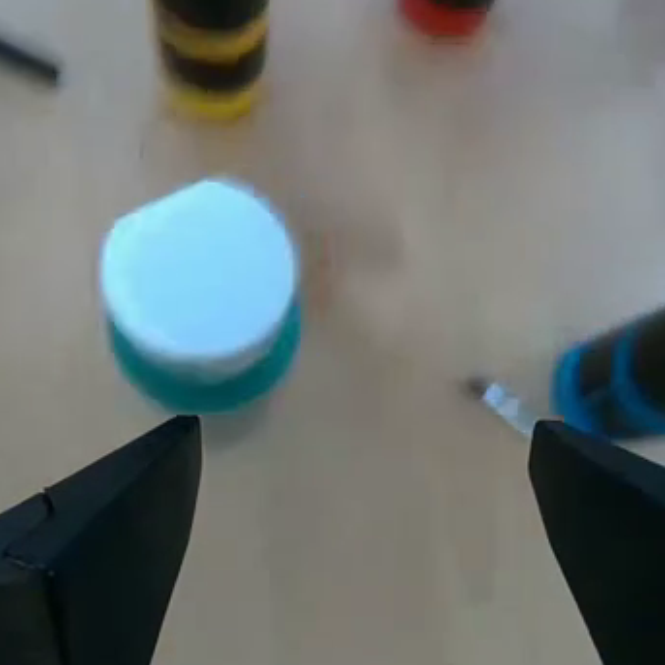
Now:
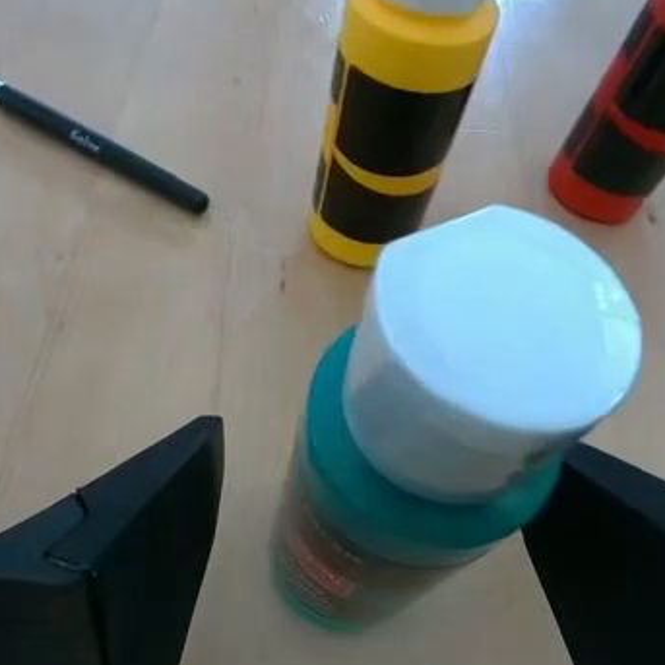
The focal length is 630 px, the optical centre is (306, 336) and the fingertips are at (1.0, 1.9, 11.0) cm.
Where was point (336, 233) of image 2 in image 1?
[184, 92]
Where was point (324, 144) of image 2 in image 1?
[152, 7]
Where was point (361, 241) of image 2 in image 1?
[208, 98]
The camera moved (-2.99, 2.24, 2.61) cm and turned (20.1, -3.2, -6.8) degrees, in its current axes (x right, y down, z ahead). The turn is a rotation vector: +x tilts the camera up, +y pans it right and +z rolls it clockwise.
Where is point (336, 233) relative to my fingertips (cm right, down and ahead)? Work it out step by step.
In image 1: (184, 92)
Lens distortion: small
Without the rotation = (184, 92) rotated by (-20.1, 3.2, 6.8) degrees = (242, 315)
Disparity in x = 242 - 336 = -94 px
Pixels from centre = 242 - 306 = -64 px
Depth = (focal length * move right - pixels from centre * move ahead) / disparity = (630 * (-2.99) - (-64) * 2.61) / (-94) = (-1883.7 - (-167.04)) / (-94) = -1716.66 / (-94) = 18.3 cm
Right of the camera = (x - centre x) * depth / focal length = (336 - 306) * 18.3 / 630 = 0.9 cm
Down from the camera = (y - centre y) * depth / focal length = (233 - 336) * 18.3 / 630 = -3.0 cm
Offset = (right, down, depth) - fingertips = (0.9, -3.0, 18.3) - (1.0, 1.9, 11.0) = (-0.1, -4.9, 7.3) cm
Between the fingers? no
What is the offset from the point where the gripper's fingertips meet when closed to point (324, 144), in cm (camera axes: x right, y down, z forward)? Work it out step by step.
In image 1: (152, 7)
Lens distortion: small
Without the rotation = (152, 7) rotated by (-20.1, 3.2, 6.8) degrees = (227, 243)
Disparity in y = 243 - 144 = 99 px
Pixels from centre = 243 - 336 = -93 px
Depth = (focal length * move down - pixels from centre * move ahead) / disparity = (630 * 2.24 - (-93) * 2.61) / 99 = (1411.2 - (-242.73)) / 99 = 1653.93 / 99 = 16.7 cm
Right of the camera = (x - centre x) * depth / focal length = (324 - 306) * 16.7 / 630 = 0.5 cm
Down from the camera = (y - centre y) * depth / focal length = (144 - 336) * 16.7 / 630 = -5.1 cm
Offset = (right, down, depth) - fingertips = (0.5, -5.1, 16.7) - (1.0, 1.9, 11.0) = (-0.5, -7.0, 5.7) cm
Between the fingers? no
